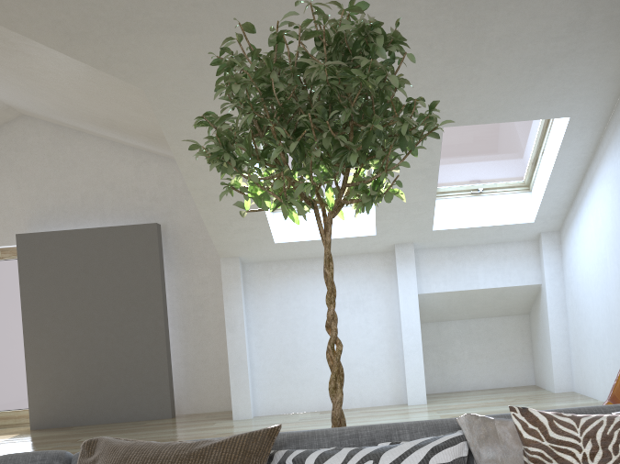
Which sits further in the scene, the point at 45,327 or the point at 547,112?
the point at 45,327

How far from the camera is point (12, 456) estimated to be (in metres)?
2.27

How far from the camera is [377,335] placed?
870 cm

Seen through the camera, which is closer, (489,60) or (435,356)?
(489,60)

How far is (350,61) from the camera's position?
2527 millimetres

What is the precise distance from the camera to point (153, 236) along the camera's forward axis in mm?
9516

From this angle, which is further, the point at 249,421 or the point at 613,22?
the point at 249,421

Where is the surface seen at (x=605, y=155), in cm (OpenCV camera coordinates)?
(253, -66, 688)

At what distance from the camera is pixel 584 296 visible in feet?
25.4

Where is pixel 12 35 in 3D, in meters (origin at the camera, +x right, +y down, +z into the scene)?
(-1.97, -1.30, 5.75)

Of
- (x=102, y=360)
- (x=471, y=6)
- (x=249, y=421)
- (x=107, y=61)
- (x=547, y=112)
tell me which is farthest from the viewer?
(x=102, y=360)

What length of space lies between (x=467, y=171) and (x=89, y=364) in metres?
4.77

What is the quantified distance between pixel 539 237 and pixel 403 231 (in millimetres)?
1518

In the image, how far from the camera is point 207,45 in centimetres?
578

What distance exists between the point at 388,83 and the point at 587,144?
5.04m

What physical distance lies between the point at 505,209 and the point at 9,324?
6026mm

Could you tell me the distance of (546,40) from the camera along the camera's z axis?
230 inches

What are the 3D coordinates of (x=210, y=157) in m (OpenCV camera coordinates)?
(-0.29, -0.22, 2.50)

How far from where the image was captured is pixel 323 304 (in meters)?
8.78

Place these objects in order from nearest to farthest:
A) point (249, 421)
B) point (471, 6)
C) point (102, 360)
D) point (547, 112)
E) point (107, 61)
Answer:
point (471, 6) → point (107, 61) → point (547, 112) → point (249, 421) → point (102, 360)

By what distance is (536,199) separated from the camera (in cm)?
812

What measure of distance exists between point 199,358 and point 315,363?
165 centimetres

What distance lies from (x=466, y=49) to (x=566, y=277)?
343cm
